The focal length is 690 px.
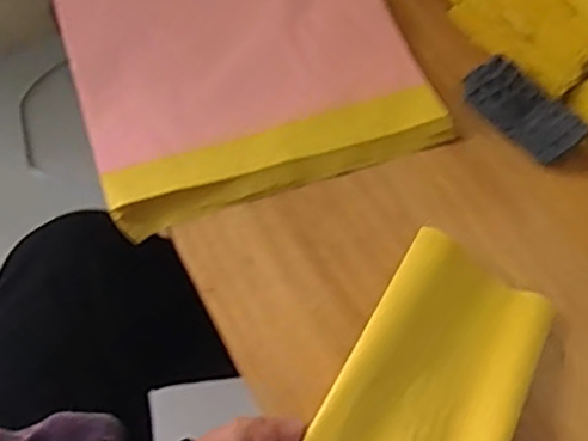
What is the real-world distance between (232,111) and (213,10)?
4.65 inches

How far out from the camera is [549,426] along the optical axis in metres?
0.489

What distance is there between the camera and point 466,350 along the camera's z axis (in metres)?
0.486

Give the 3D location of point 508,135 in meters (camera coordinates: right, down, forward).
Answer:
(0.184, -0.073, 0.598)

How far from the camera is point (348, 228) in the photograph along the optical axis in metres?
0.553

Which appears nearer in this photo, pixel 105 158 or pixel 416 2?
pixel 105 158

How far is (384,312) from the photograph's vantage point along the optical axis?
1.587ft

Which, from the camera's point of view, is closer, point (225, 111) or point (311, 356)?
point (311, 356)

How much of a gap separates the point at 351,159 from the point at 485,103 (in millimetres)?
130

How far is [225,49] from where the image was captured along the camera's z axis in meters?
0.620

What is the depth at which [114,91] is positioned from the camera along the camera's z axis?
0.589 metres

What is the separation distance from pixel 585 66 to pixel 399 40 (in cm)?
16.1

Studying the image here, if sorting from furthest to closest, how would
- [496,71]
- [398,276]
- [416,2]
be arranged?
1. [416,2]
2. [496,71]
3. [398,276]

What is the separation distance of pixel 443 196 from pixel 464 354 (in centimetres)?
14.7

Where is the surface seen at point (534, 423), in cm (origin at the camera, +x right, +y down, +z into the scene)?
(17.0, 14.4, 49.0)

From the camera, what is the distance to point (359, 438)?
17.06 inches

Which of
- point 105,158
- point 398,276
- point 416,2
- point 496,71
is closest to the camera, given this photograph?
point 398,276

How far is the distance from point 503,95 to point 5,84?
2.853ft

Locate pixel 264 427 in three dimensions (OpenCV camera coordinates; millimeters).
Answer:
(-18, 125, 413)

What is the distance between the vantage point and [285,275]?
531mm

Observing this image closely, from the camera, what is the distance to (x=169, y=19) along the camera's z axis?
0.639m

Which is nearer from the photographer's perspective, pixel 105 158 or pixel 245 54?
pixel 105 158

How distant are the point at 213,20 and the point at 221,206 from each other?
0.190m
